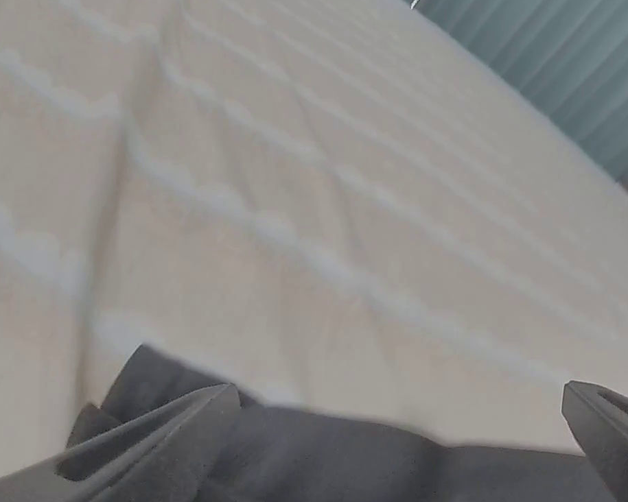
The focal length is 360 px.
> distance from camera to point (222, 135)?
Roughly 19.7 centimeters from the viewpoint.
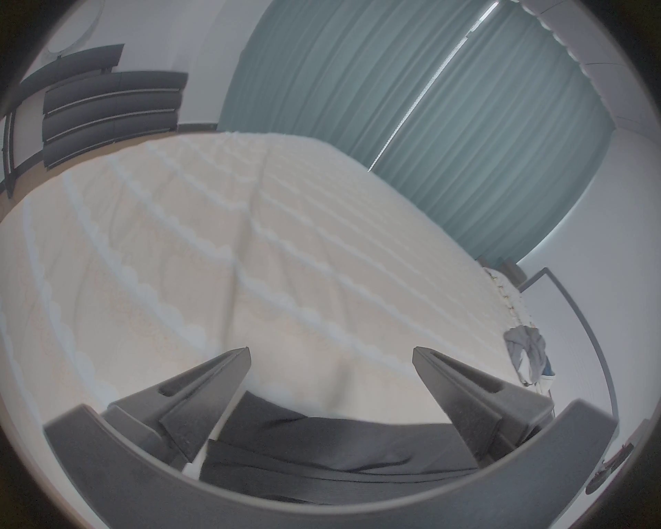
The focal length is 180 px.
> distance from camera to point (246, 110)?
Roughly 125.9 centimeters from the viewpoint.
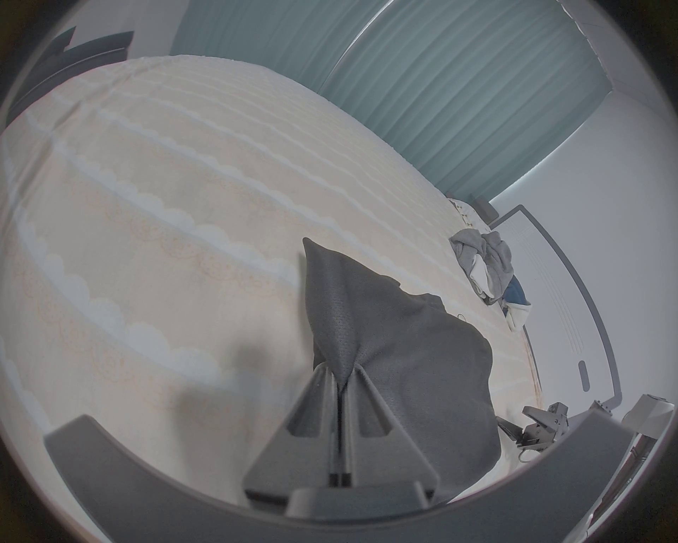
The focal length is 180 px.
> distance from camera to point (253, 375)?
Roughly 8.5 centimeters from the viewpoint.
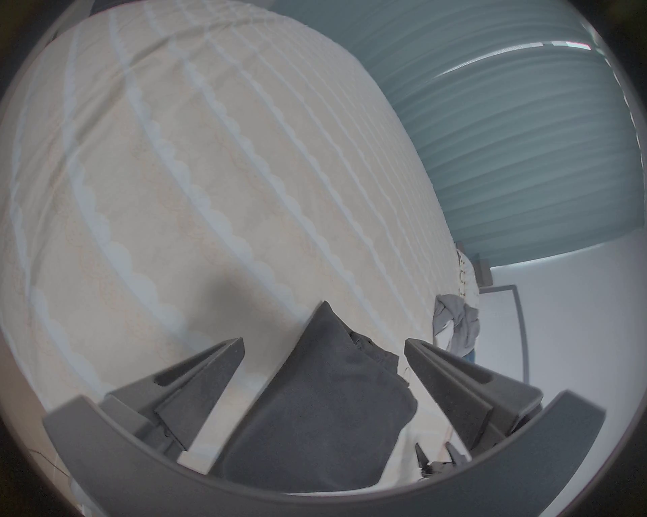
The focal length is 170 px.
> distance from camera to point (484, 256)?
Roughly 133.7 centimeters from the viewpoint.
